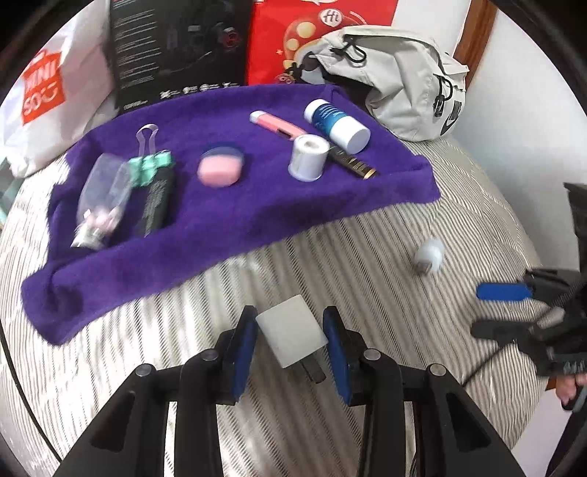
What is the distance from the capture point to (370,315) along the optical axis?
14.0 cm

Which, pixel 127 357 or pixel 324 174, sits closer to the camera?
pixel 127 357

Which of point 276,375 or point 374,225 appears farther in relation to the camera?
point 374,225

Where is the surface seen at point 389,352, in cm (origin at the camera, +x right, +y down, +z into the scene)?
(6.5, 6.4, 12.7)

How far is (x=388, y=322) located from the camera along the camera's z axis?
0.138m

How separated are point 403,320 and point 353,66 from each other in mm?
298

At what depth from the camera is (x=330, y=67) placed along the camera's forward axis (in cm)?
22.9

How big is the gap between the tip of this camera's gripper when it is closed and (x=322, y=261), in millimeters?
46

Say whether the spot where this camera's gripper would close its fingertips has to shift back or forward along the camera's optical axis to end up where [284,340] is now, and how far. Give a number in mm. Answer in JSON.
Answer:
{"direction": "back", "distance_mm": 34}

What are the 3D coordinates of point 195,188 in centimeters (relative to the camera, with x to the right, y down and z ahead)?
(-7.7, -5.4, 16.8)

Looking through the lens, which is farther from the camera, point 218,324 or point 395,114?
point 395,114

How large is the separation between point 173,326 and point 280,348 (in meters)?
0.070

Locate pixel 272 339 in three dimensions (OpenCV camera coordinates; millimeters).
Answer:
(-8, 39, 97)

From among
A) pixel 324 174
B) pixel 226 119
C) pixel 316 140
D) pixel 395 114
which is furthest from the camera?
pixel 395 114

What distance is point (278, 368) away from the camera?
0.116 metres

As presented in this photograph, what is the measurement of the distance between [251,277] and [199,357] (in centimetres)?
7.4

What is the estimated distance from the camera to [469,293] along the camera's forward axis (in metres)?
0.160

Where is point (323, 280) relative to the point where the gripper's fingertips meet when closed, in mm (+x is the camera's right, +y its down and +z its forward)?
(22, -18, 18)

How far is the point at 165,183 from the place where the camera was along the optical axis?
5.74 inches

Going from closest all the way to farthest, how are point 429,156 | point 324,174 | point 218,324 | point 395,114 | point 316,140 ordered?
1. point 218,324
2. point 316,140
3. point 324,174
4. point 395,114
5. point 429,156

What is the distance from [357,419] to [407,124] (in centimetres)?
35.2

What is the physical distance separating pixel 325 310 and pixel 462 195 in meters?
0.280

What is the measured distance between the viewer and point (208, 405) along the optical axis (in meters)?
0.053

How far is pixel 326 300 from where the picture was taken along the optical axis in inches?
5.56

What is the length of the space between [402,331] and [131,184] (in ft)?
0.762

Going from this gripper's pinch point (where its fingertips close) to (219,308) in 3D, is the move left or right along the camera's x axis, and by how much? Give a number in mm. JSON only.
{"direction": "left", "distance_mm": 43}

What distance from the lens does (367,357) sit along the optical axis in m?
0.075
